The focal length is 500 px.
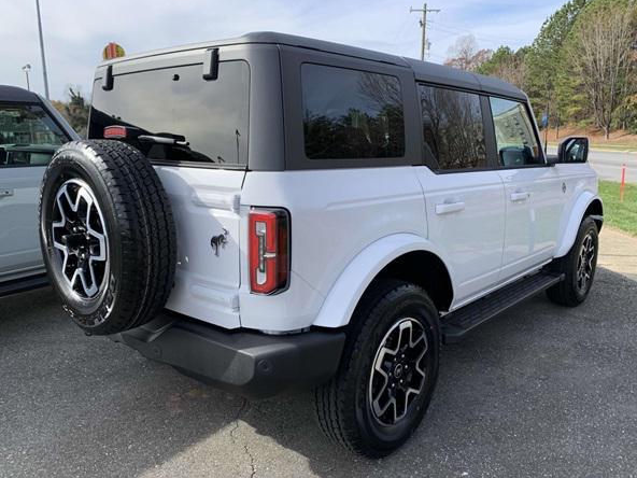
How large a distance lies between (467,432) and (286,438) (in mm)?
1041

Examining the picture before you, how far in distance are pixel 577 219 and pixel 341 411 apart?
3.32 metres

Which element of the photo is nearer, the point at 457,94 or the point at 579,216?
the point at 457,94

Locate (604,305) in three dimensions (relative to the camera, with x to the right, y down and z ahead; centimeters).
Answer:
(290, 67, 507)

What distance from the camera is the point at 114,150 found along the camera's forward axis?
231 centimetres

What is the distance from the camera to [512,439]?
2828 mm

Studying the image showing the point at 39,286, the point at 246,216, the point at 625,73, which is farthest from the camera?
the point at 625,73

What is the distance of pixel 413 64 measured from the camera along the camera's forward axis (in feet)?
9.91

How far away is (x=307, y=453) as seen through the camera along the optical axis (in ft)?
8.94

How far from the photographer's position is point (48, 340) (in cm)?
416

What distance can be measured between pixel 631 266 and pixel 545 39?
70.9 m

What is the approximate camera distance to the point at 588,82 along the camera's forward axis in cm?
5165

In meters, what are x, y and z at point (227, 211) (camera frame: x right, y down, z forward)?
(-0.40, -0.12, 2.23)

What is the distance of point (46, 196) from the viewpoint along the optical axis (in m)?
2.58

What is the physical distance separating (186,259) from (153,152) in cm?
64

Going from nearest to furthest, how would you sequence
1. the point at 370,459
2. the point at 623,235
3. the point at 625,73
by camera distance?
the point at 370,459
the point at 623,235
the point at 625,73

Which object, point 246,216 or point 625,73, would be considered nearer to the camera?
point 246,216

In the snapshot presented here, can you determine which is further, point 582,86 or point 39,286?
point 582,86

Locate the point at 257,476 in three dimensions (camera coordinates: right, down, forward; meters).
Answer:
(-0.30, 1.19, 2.54)

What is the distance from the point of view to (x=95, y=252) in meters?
2.41

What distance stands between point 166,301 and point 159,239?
1.12 ft

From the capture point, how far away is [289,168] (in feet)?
7.14

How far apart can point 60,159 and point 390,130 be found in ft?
5.46
